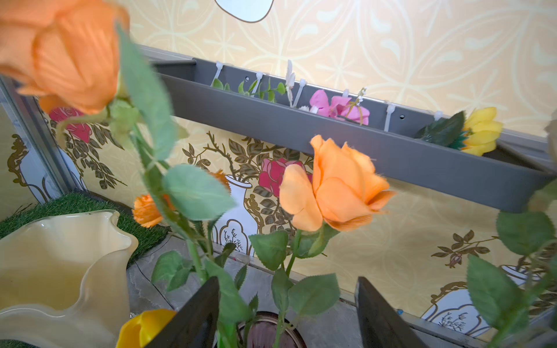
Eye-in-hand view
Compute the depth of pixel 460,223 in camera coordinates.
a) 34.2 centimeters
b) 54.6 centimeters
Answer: a
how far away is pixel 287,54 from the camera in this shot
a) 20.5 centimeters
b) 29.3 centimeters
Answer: b
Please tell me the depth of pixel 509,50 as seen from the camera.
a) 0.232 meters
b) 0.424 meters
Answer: a
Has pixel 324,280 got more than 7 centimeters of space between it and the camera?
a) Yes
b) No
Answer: a
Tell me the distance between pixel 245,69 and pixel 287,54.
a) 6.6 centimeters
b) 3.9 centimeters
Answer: a
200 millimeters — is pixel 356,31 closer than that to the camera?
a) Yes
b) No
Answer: b
